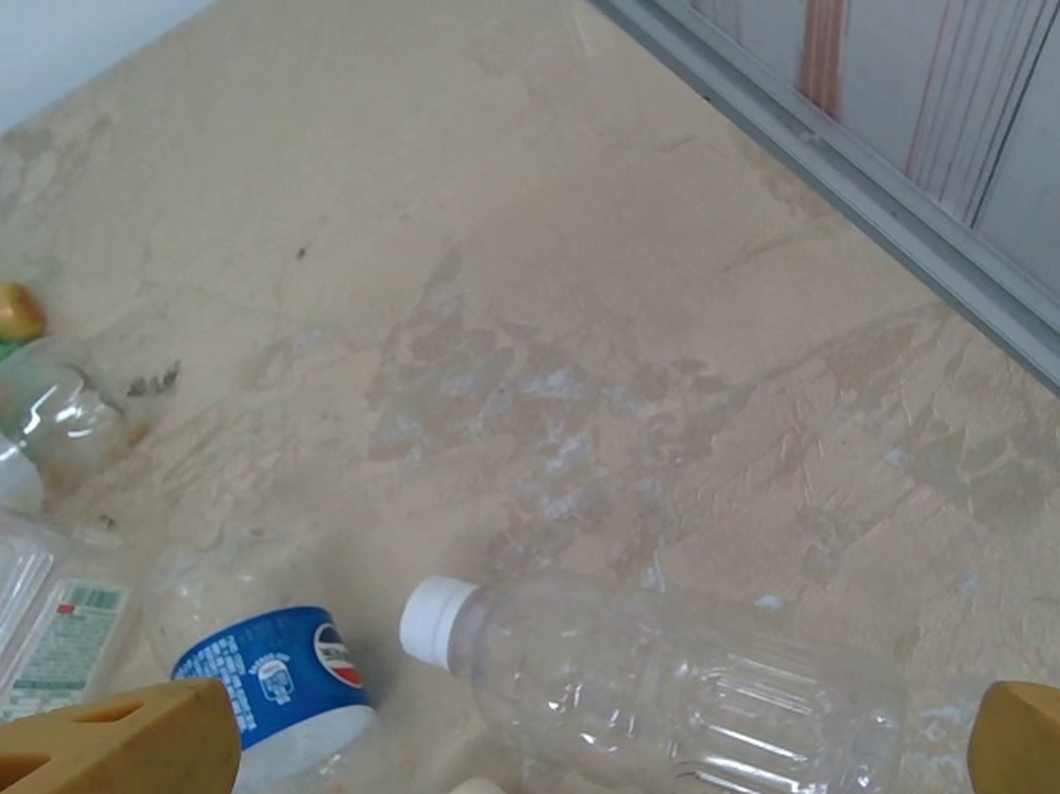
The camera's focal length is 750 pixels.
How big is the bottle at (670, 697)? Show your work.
Physical size ≈ 16.0 cm
Opposite edges: (410, 599), (892, 781)
Size in pixels = √((892 − 410)² + (781 − 599)²) = 515 px
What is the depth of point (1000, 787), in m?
0.087
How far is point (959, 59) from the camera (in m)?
0.320
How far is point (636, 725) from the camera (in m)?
0.216
